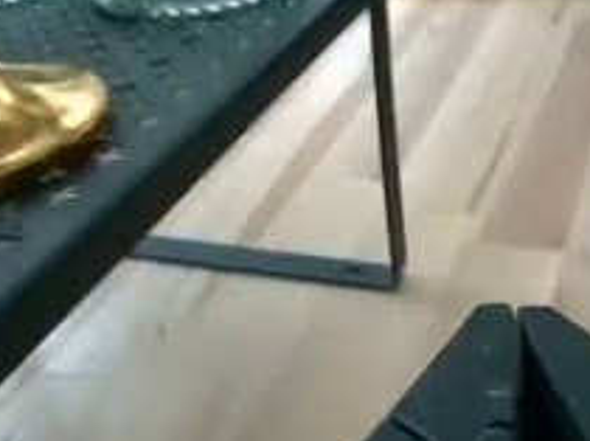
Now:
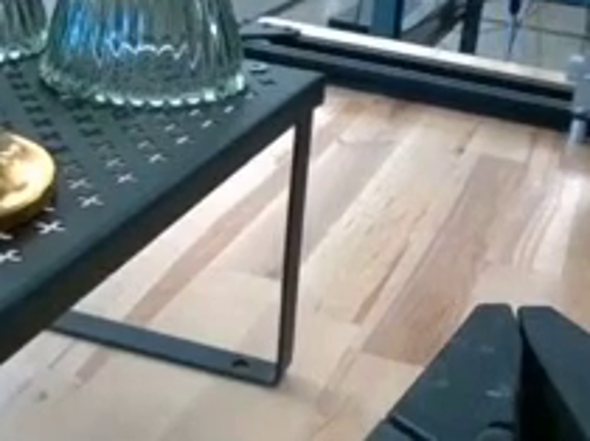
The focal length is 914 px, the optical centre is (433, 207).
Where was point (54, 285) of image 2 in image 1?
[117, 219]
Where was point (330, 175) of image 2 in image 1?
[422, 63]
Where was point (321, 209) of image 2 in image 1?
[417, 99]
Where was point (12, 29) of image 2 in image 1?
out of view
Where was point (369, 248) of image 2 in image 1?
[473, 134]
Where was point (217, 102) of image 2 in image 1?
out of view
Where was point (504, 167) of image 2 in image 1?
out of view
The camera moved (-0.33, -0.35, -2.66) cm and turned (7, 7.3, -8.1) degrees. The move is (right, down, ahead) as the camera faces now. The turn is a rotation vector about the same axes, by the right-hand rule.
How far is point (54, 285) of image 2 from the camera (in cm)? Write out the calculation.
In image 1: (117, 219)
Lens distortion: small
Corrected for the turn = (117, 219) rotated by (-7, -7.3, 8.1) degrees = (-29, 279)
Shift in x = -29 - 54 = -83 px
Pixels from centre = -29 - 433 = -462 px
Depth = (focal length * move right - pixels from centre * move ahead) / shift = (914 * (-0.33) - (-462) * (-2.66)) / (-83) = (-301.62 - 1228.92) / (-83) = -1530.54 / (-83) = 18.4 cm
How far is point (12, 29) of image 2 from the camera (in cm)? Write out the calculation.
In image 1: out of view, so can't triangulate
Depth by eye ~ 30.6 cm
